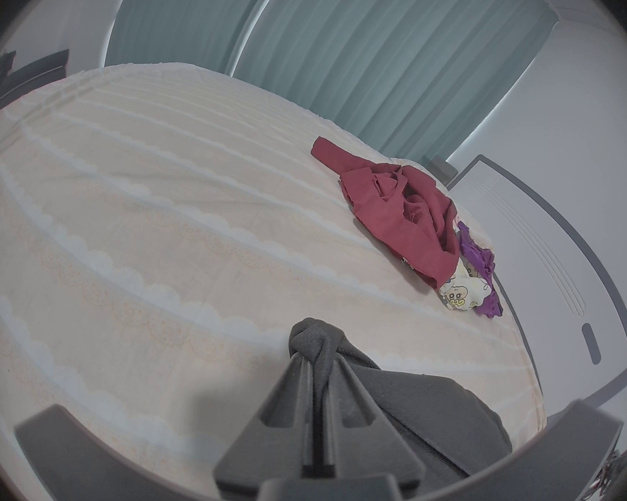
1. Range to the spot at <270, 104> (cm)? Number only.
61.5
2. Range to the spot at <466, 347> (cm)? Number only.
22.7
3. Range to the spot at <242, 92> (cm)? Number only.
58.5
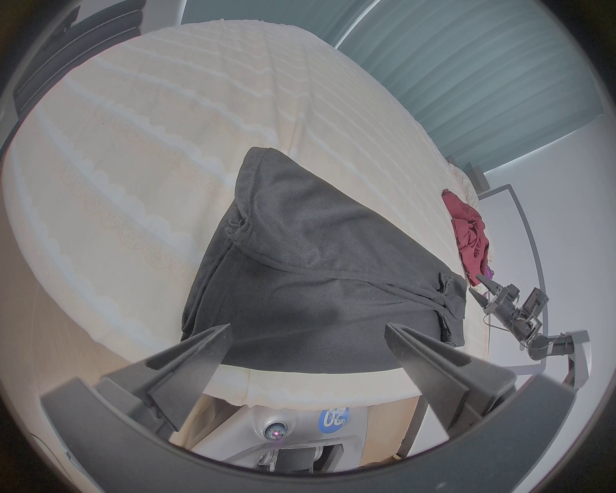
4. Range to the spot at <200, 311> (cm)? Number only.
10.1
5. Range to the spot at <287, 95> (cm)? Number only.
21.4
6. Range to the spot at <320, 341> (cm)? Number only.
14.1
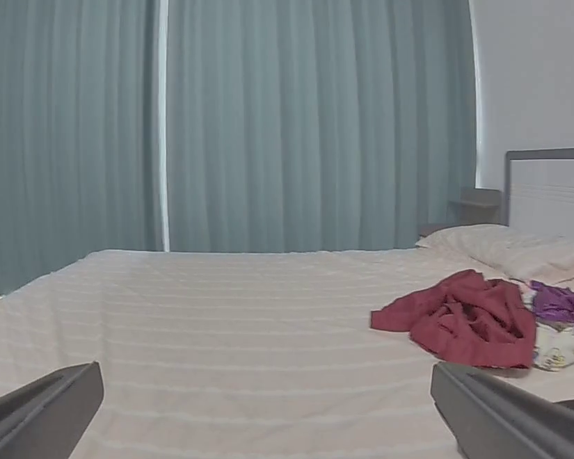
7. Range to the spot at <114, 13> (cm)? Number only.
165.1
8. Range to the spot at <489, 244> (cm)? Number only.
128.5
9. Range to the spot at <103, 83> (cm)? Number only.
172.1
